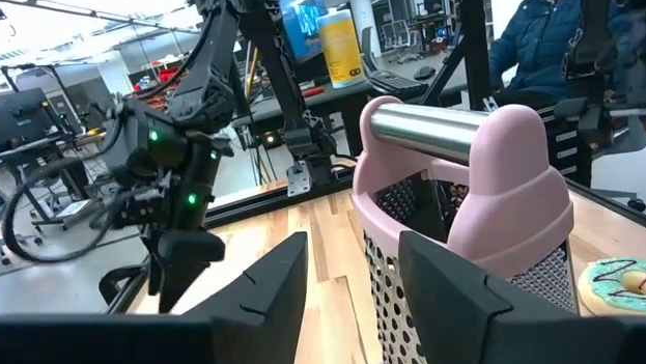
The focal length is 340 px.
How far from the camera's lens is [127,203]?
14.24 inches

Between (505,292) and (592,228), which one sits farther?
(592,228)

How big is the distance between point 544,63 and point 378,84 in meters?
0.753

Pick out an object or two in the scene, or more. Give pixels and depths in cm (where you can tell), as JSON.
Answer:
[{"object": "pink-topped metal grater", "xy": [457, 203]}, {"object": "person", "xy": [538, 46], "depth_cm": 136.7}]

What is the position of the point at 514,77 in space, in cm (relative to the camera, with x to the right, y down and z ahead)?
(87.6, -47.8, 152.2)

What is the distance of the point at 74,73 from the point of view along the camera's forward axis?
4.451 m

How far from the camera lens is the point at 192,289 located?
1.795 ft

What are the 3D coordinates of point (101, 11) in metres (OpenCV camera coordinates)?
(-2.874, -2.226, 4.353)

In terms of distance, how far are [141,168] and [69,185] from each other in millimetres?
4825

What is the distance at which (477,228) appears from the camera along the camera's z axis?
0.442 feet

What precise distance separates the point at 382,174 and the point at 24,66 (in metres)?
5.698

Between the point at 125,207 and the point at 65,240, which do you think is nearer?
the point at 125,207

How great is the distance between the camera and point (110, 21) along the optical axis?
14.474 feet

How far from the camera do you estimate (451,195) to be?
23.7 centimetres

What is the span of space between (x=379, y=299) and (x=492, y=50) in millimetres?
1717

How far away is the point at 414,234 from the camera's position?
101 mm

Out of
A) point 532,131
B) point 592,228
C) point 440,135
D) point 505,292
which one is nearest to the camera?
point 505,292

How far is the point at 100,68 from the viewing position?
14.877 ft
